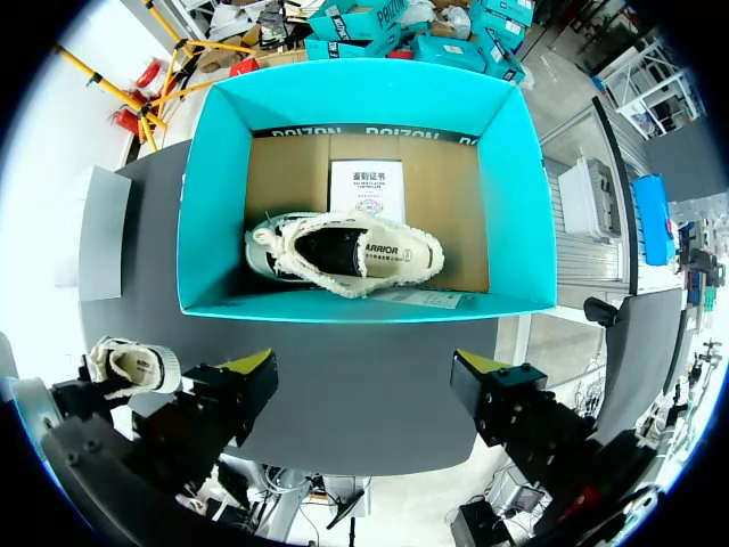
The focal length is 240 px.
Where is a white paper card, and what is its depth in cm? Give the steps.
Pixel: (367, 186)
Edge pixels: (329, 191), (403, 191)
Size in the image = 403 - 329 = 74 px
Physical size ≈ 11.2 cm
Distance = focal length × physical size / size in the image = 240 × 11.2 / 74 = 36.3 cm
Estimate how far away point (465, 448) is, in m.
0.358
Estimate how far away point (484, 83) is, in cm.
20.8
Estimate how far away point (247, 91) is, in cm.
22.2
